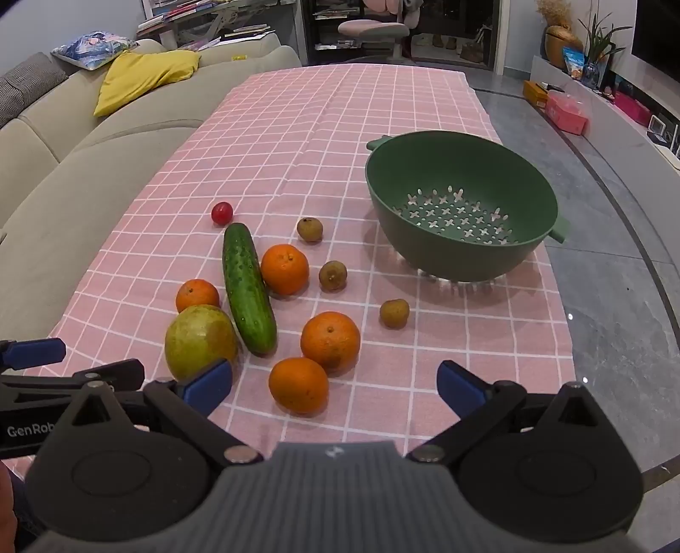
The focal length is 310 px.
| farther from camera (the point at <497, 239> vs the point at <233, 277>) | The point at <497, 239>. |
| camera range to the point at <275, 401> | 24.9 cm. |
| straight-line distance the point at <497, 239> to the point at <528, 399> | 30.2 cm. |
| the point at <449, 206> distance from lens | 37.2 cm. |
| the point at <91, 292> depth estimate | 34.1 cm. |
